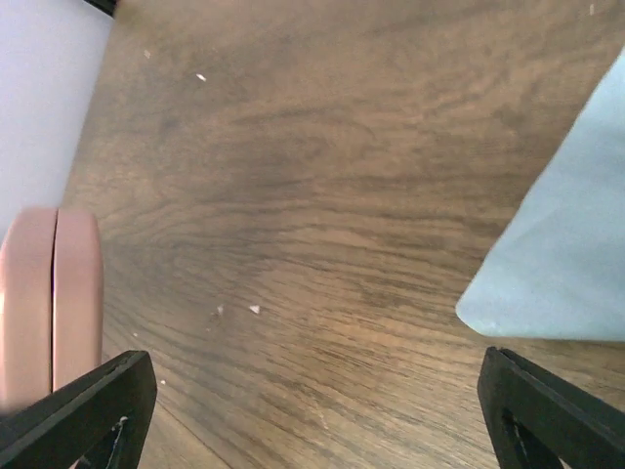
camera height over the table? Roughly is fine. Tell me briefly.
It's 157 mm up.
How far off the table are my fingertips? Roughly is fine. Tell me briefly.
I'd estimate 81 mm.
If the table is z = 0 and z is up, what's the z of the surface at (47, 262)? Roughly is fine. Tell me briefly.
It's 121 mm up.
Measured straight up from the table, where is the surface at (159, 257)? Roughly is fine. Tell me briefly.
Its height is 0 mm.
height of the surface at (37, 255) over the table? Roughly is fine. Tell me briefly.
Its height is 124 mm.
